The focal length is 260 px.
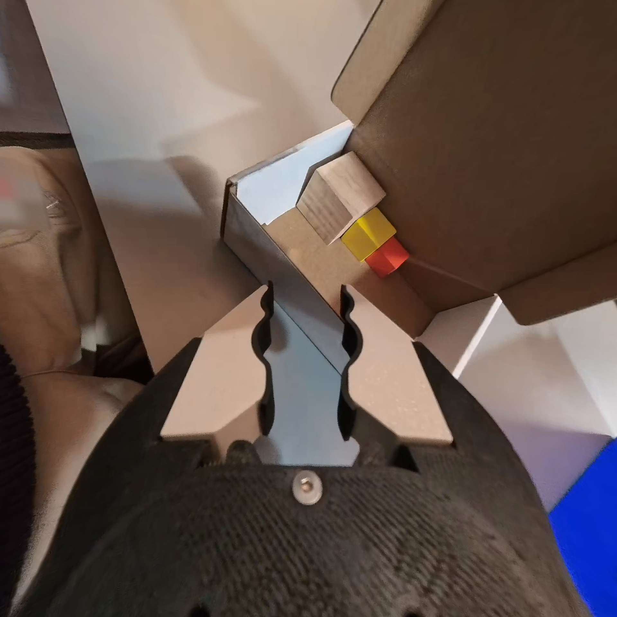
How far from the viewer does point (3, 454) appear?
0.132m

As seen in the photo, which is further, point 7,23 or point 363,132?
point 7,23

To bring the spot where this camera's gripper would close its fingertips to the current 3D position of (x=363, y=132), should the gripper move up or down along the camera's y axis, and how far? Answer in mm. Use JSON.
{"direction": "up", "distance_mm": 95}

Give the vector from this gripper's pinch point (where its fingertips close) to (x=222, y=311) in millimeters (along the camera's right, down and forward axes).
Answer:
(-52, 16, 4)

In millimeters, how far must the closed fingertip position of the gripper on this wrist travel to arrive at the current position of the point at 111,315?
204

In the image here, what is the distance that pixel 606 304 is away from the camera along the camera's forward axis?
0.373 m

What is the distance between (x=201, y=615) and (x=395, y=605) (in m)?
0.029

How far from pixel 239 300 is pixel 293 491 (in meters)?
0.127

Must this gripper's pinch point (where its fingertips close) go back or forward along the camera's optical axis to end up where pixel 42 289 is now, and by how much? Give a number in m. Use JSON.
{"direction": "forward", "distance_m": 0.035}

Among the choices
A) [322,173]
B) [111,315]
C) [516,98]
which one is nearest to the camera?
[516,98]

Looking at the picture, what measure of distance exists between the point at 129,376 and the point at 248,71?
0.322 m

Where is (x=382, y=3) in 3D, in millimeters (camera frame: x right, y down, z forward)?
(33, -138, 117)

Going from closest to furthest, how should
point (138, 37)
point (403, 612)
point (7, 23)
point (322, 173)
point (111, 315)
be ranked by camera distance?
point (403, 612)
point (322, 173)
point (138, 37)
point (111, 315)
point (7, 23)

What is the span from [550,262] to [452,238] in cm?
5.1

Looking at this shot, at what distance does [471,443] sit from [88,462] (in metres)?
0.088

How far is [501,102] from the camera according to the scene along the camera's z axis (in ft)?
0.386

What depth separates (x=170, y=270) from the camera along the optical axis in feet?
0.497

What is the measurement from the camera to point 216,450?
6.4 centimetres

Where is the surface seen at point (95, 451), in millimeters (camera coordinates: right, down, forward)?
(-49, 33, 59)

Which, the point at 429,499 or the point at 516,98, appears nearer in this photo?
the point at 429,499

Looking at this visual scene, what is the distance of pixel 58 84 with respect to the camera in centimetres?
15.4

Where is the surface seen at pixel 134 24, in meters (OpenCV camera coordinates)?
(-0.125, -0.205, 0.186)

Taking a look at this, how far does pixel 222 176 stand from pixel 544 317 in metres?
0.210

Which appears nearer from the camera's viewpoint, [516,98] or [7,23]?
[516,98]

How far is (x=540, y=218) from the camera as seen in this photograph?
0.134 metres

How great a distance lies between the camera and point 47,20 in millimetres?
162

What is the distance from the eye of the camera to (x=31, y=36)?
22.97 inches
